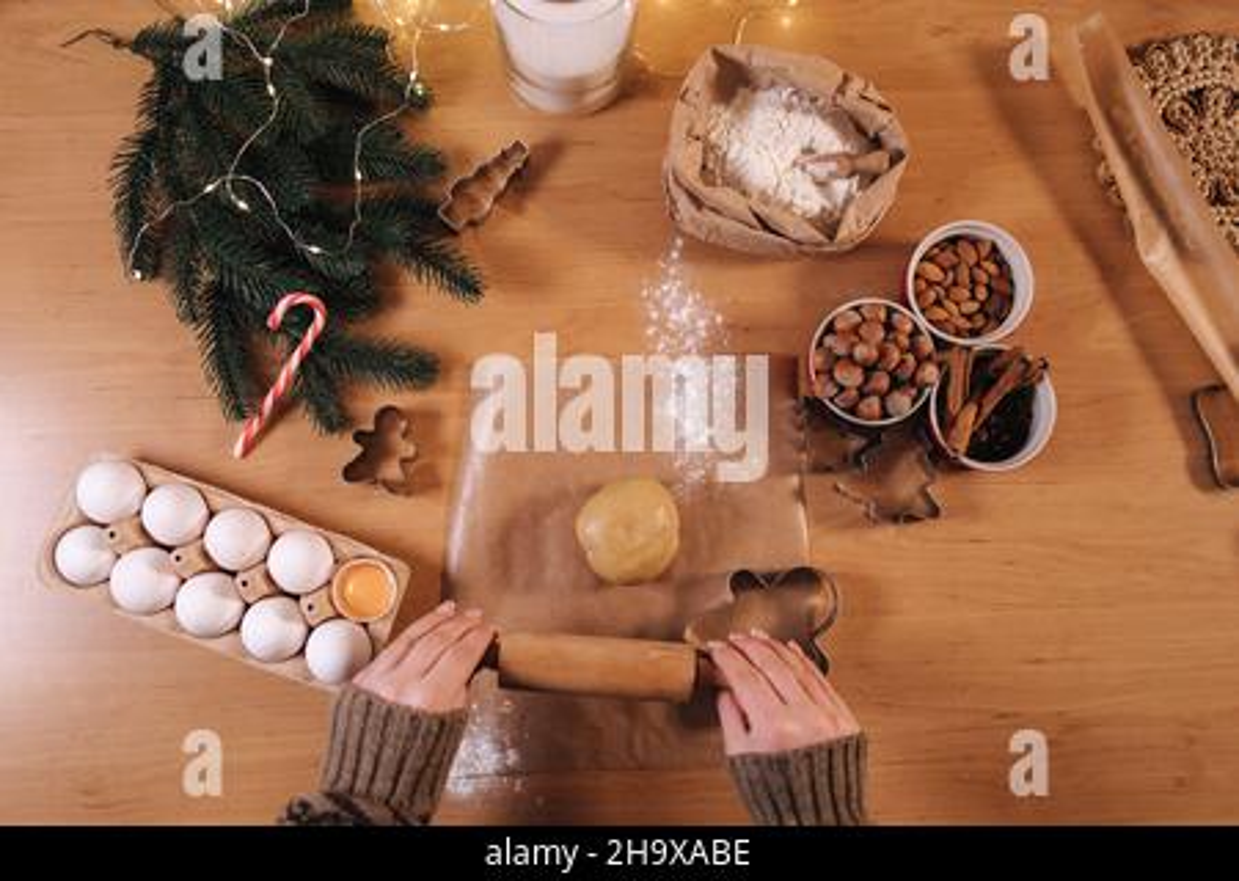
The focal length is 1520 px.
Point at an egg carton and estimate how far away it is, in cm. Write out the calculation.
Position in the image: (216, 507)
Edges: (50, 532), (397, 609)
Size in pixels = √((397 − 50)² + (609 − 532)²) = 355 px
Physical size ≈ 24.6 cm
Depth = focal length × physical size / size in pixels = 1520 × 24.6 / 355 = 105.3 cm
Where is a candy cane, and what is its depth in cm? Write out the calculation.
Position in the image: (284, 370)
Edges: (243, 458), (312, 295)
Size in pixels = √((312 − 243)² + (458 − 295)²) = 177 px
Physical size ≈ 12.4 cm
Depth = focal length × physical size / size in pixels = 1520 × 12.4 / 177 = 106.5 cm
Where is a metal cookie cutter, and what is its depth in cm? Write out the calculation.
Position in the image: (775, 609)
Edges: (686, 629), (841, 604)
Size in pixels = √((841 − 686)² + (629 − 604)²) = 157 px
Physical size ≈ 10.9 cm
Depth = focal length × physical size / size in pixels = 1520 × 10.9 / 157 = 105.5 cm
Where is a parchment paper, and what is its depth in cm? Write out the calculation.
Position in the image: (571, 598)
Edges: (455, 769), (791, 362)
Size in pixels = √((791 − 455)² + (769 − 362)²) = 528 px
Physical size ≈ 37.4 cm
Depth = focal length × physical size / size in pixels = 1520 × 37.4 / 528 = 107.7 cm
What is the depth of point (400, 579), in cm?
104.9
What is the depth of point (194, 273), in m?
1.067
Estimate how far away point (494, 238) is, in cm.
111.3
